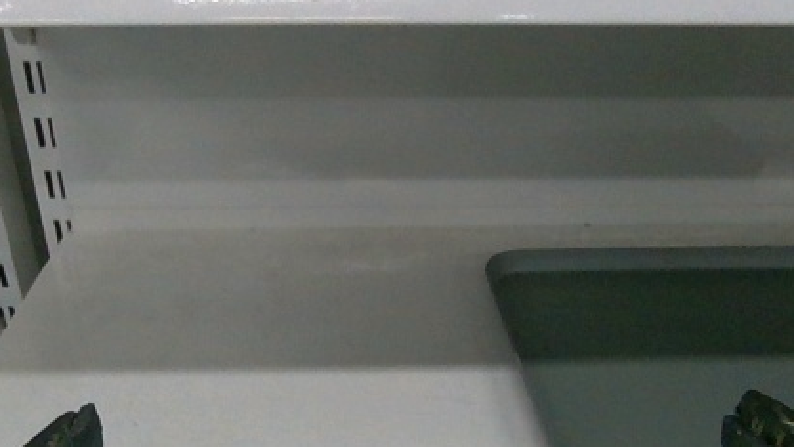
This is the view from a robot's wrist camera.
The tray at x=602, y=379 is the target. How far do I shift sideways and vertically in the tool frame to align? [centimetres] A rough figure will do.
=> Go 16 centimetres right and 26 centimetres down.
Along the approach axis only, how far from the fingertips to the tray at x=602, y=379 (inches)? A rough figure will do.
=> Around 12 inches to go.
